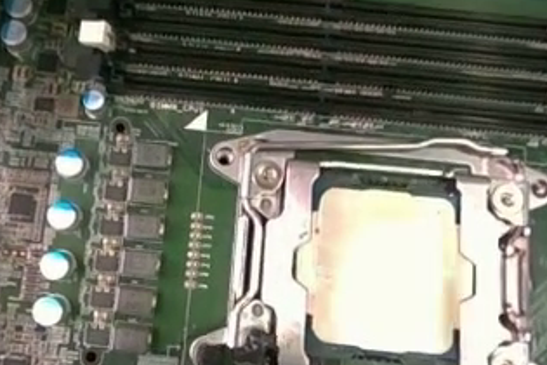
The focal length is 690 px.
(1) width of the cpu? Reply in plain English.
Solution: Roughly 0.047 m.
